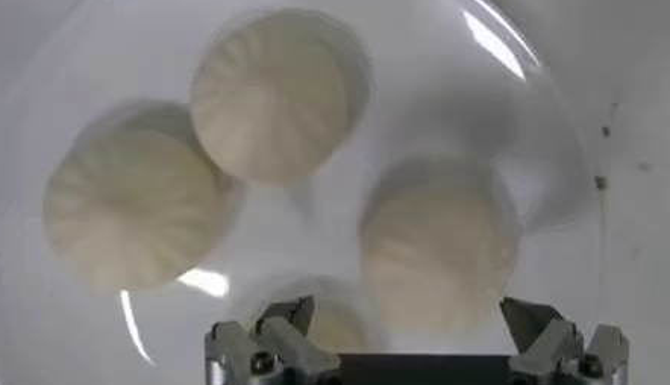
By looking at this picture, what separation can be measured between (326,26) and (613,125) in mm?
175

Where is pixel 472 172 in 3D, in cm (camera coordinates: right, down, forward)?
(7.6, -1.1, 26.8)

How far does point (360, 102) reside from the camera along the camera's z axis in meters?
0.270

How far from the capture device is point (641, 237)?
0.914ft

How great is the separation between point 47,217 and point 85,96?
65 mm

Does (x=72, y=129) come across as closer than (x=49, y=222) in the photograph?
No

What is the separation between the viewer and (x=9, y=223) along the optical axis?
26.5cm

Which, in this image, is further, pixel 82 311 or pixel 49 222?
pixel 82 311

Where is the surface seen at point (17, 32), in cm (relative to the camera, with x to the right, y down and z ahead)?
(-16.8, -8.5, 28.0)

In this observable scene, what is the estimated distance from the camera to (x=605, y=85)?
0.905ft

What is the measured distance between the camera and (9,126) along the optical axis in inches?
10.21

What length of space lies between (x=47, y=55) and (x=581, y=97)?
0.285 meters

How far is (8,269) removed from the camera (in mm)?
267

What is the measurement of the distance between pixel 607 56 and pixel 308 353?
0.244 metres

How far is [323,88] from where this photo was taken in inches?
9.99

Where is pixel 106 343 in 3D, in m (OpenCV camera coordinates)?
(-0.120, 0.080, 0.276)

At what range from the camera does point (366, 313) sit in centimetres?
27.6

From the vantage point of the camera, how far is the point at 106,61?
0.262 metres

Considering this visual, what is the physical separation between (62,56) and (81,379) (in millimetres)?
166

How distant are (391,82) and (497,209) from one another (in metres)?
0.091
